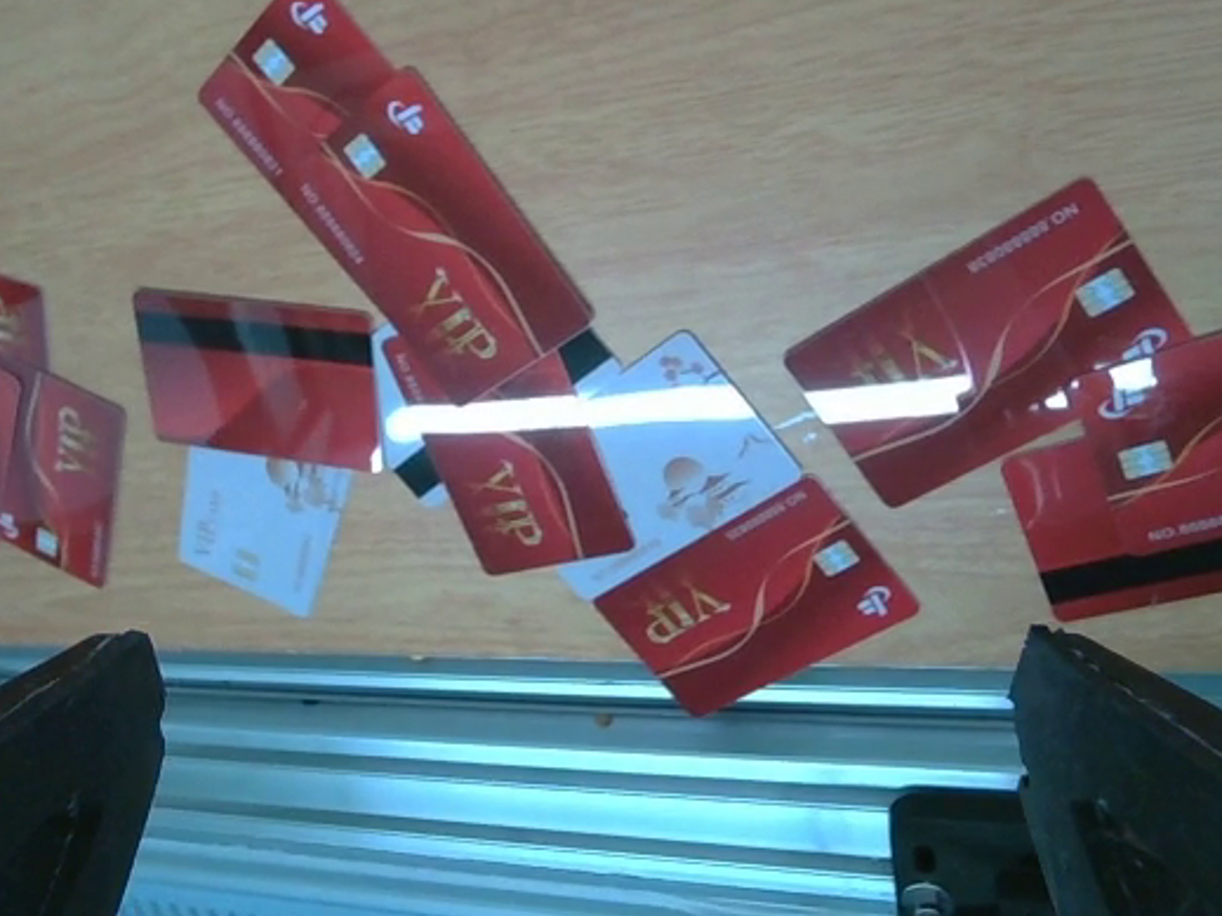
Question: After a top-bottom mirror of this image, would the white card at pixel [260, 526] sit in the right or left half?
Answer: Left.

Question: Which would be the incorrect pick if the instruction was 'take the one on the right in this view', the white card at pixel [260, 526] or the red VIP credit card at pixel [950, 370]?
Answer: The white card.

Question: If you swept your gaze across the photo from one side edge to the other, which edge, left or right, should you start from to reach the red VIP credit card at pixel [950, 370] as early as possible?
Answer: Right.

